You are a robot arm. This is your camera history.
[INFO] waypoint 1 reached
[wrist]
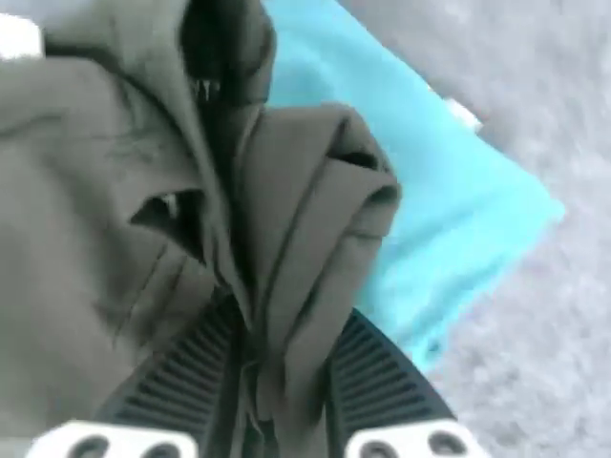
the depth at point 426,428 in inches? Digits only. 3.0
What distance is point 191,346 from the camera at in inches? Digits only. 3.9
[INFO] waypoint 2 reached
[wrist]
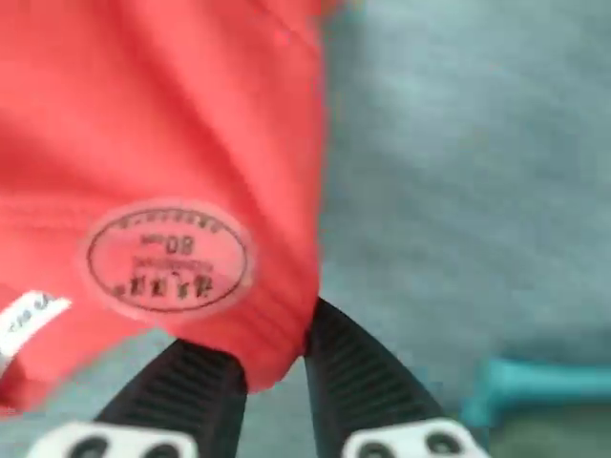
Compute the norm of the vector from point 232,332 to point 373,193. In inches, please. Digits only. 2.4
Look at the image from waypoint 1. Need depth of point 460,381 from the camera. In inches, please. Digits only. 8.3
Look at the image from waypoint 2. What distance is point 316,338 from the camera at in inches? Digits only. 4.4
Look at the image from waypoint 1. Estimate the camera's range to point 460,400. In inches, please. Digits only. 8.3
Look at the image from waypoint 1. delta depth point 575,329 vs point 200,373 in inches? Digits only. 4.9
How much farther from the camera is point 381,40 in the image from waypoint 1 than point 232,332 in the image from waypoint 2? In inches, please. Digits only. 3.3
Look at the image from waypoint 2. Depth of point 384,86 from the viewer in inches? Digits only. 4.9
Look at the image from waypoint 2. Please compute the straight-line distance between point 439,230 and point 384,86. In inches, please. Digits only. 2.0
